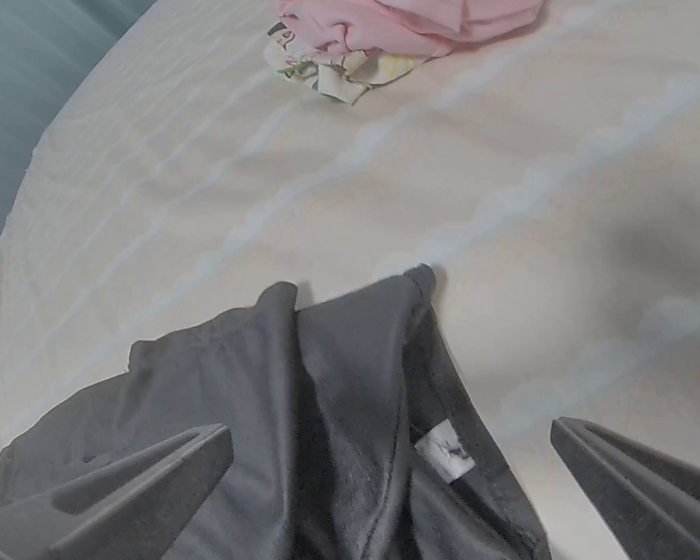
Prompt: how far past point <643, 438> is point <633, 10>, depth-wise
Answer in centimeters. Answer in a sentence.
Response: Point <633, 10> is 4 cm farther back.

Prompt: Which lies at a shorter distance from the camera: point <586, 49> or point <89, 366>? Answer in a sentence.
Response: It looks like point <586, 49> is nearer.

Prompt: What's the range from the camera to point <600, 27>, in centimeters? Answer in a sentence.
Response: Its depth is about 14 cm.

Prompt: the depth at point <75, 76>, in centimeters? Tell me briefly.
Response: 114 cm, roughly.

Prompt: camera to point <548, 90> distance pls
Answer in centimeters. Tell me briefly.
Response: 14 cm or so.

